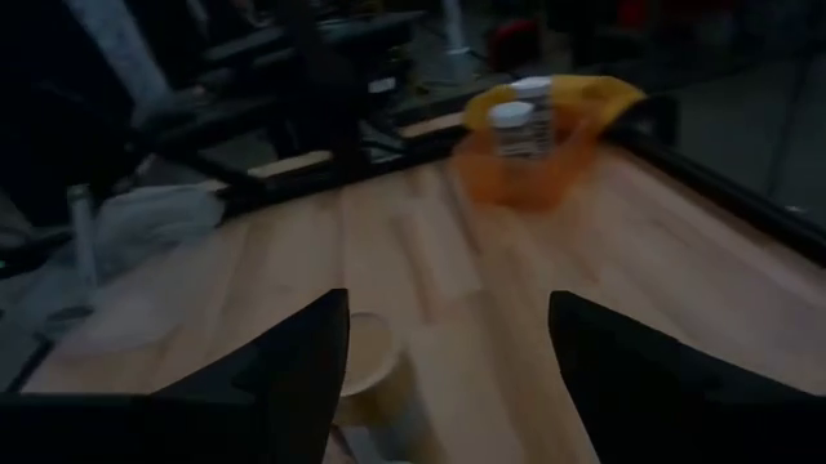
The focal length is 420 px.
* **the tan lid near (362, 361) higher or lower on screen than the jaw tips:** lower
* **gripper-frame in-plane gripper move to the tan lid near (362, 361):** 1.5 in to the left, 3.1 in down
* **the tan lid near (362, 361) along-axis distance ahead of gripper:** 3.1 in
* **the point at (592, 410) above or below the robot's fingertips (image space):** below
